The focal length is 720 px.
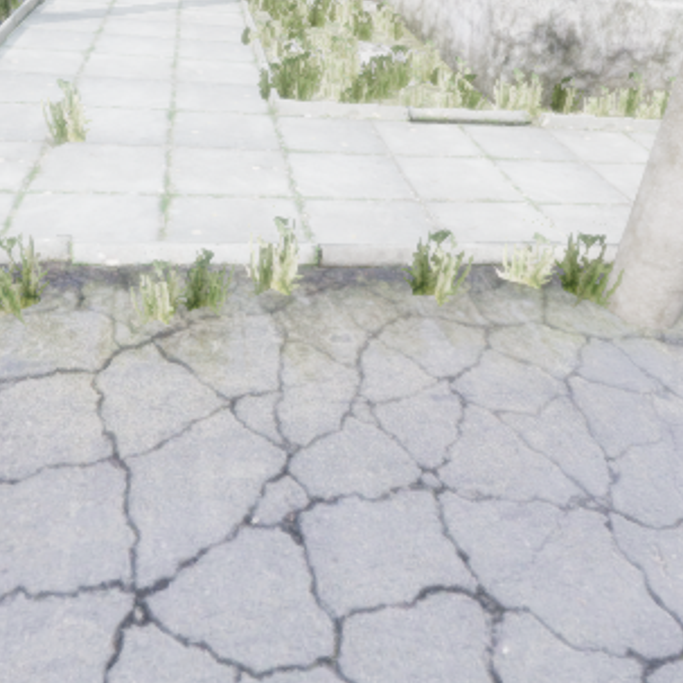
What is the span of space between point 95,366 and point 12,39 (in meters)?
6.65

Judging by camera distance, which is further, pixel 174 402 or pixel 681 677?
pixel 174 402

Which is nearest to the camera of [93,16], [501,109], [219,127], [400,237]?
[400,237]

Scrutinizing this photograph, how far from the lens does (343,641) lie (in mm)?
2671

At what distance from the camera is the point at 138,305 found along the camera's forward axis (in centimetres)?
418

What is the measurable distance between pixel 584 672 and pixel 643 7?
7687 millimetres

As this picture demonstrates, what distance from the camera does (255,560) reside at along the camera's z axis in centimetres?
290

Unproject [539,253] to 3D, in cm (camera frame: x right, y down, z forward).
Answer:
(142, -65, 505)

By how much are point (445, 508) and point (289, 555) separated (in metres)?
0.71

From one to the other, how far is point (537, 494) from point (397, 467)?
0.63m

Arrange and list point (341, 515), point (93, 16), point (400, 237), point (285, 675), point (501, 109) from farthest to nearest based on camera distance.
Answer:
1. point (93, 16)
2. point (501, 109)
3. point (400, 237)
4. point (341, 515)
5. point (285, 675)

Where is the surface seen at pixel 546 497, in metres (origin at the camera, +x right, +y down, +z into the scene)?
(0.92, 0.67, 3.31)

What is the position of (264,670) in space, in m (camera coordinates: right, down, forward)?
(-0.25, 1.07, 2.56)

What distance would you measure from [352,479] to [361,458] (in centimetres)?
13

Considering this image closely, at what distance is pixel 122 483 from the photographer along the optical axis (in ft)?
10.3

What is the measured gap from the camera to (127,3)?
10.8 metres

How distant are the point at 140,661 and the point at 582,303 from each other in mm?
3394

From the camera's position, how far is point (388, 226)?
535 centimetres

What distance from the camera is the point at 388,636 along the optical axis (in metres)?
2.70

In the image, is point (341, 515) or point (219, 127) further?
point (219, 127)

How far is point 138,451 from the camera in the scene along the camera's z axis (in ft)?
10.8

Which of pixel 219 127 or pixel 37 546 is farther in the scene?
pixel 219 127

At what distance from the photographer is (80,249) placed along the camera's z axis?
4.39 metres
